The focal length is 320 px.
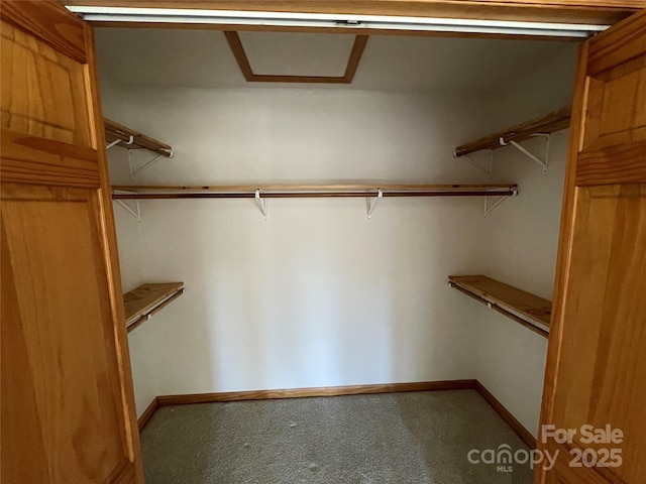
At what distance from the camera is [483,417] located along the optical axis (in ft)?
7.41

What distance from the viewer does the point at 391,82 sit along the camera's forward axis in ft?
6.81

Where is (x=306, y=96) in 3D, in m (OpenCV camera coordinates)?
(-0.12, -1.03, 2.22)

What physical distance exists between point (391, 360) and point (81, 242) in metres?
2.32

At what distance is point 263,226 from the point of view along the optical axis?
2.31 m

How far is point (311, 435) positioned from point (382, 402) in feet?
2.05

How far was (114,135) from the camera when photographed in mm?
1563

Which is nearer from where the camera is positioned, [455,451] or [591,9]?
[591,9]

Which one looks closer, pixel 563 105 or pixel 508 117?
pixel 563 105

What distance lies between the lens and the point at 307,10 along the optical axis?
30.4 inches

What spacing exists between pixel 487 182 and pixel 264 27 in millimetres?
2077

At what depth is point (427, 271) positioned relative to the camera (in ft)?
8.07

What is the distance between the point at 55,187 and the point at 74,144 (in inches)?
4.8

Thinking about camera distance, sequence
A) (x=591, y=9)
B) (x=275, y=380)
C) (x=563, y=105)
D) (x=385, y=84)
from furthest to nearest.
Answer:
(x=275, y=380) → (x=385, y=84) → (x=563, y=105) → (x=591, y=9)

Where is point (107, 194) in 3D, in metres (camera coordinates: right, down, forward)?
(-0.59, -0.13, 0.86)

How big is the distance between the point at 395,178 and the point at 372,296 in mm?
915

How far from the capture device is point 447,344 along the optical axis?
2.57m

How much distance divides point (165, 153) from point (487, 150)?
2286mm

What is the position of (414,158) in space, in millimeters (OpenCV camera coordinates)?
(678, -618, 2348)

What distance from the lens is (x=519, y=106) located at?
80.5 inches

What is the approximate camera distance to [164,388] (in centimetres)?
244

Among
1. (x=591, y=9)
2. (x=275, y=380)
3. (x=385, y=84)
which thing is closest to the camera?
(x=591, y=9)

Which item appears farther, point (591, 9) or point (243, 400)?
point (243, 400)
